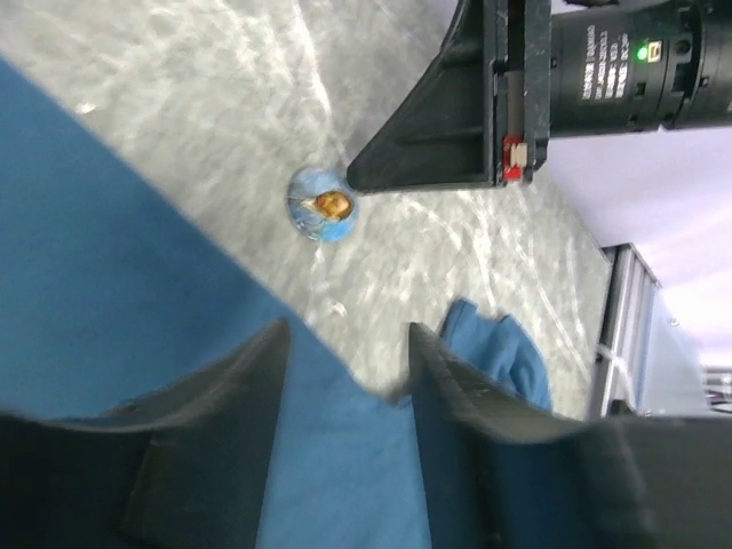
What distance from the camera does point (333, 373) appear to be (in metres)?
0.241

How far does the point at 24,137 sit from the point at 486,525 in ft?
0.671

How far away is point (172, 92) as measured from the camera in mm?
213

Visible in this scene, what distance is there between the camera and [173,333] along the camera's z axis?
195mm

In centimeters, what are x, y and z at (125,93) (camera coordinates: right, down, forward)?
(-10.8, -8.3, 19.9)

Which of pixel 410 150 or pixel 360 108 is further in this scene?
pixel 360 108

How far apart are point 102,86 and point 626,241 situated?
55.2 cm

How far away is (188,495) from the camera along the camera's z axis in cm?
6.9

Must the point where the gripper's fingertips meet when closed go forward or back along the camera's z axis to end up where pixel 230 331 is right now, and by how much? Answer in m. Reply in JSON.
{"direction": "forward", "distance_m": 0.061}

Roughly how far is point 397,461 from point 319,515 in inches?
2.19

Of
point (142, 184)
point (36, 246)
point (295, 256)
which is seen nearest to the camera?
point (36, 246)

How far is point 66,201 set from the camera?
17.7 cm

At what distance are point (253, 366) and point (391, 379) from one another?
0.583 ft

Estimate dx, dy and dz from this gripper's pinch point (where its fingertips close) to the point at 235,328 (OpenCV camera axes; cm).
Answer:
(-5.6, 0.7, 6.3)

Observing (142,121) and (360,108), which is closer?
(142,121)

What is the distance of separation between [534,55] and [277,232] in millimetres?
146

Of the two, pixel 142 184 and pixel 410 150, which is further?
pixel 410 150

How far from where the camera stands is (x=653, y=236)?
51.1 cm

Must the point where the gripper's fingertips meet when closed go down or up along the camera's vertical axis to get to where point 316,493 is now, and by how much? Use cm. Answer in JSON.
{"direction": "down", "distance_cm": 9.2}

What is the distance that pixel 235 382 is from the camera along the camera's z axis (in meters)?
0.092

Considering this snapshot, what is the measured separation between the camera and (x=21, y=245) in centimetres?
16.5

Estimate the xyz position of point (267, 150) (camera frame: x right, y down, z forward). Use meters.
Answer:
(-0.053, -0.069, 0.242)

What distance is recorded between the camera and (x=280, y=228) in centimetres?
24.0

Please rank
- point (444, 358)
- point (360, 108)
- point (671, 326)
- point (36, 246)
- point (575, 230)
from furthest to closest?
1. point (671, 326)
2. point (575, 230)
3. point (360, 108)
4. point (36, 246)
5. point (444, 358)

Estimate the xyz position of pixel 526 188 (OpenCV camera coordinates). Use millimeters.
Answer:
(148, -82, 408)

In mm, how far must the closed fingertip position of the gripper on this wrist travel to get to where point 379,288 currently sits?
129

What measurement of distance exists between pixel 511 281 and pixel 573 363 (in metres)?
0.114
